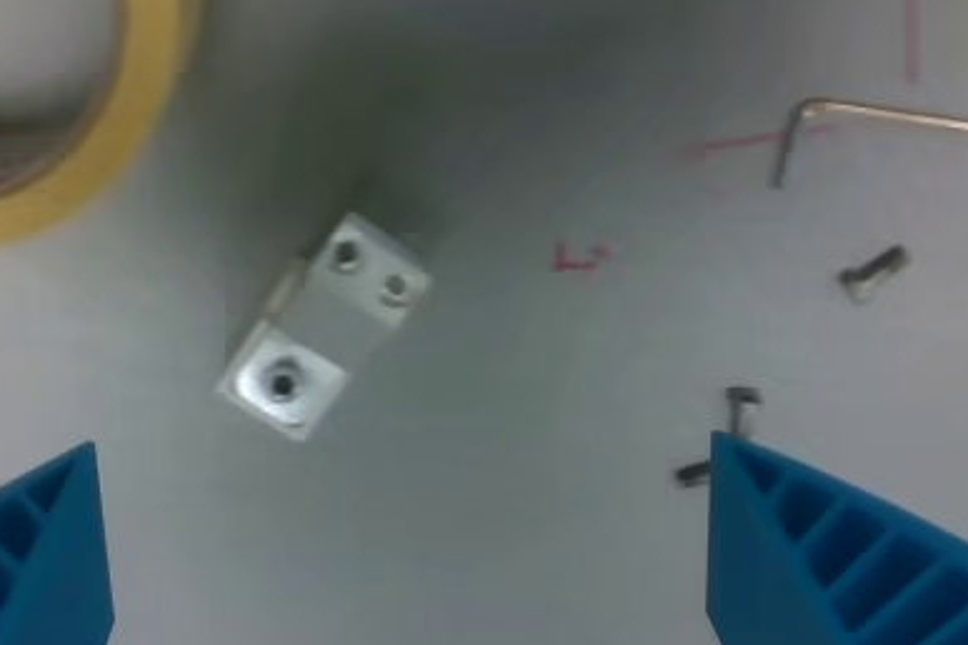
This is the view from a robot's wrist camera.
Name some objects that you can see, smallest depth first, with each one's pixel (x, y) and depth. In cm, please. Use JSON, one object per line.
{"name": "small metal screw", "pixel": [346, 258], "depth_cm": 30.1}
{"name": "white metal bracket", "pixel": [331, 311], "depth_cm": 30.6}
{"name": "small metal screw", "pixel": [283, 378], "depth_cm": 31.6}
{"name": "small metal screw", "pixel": [861, 283], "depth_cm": 33.0}
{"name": "small metal screw", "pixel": [744, 403], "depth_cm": 34.4}

